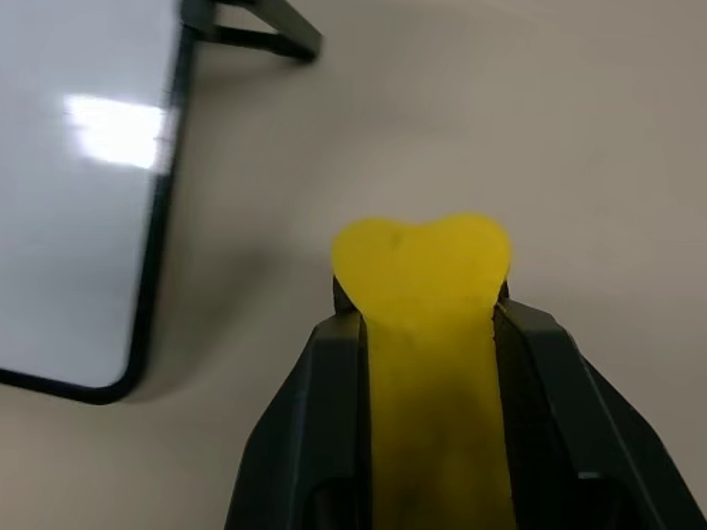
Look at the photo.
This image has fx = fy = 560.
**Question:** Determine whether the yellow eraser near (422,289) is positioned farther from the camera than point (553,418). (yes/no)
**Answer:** Yes.

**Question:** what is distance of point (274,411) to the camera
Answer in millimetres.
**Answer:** 70 mm.

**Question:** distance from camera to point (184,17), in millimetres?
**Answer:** 143 mm.

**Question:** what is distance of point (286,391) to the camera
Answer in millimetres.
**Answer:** 74 mm.

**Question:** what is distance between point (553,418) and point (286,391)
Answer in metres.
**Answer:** 0.034 m.

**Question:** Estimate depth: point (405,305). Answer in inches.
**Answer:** 3.7 in.

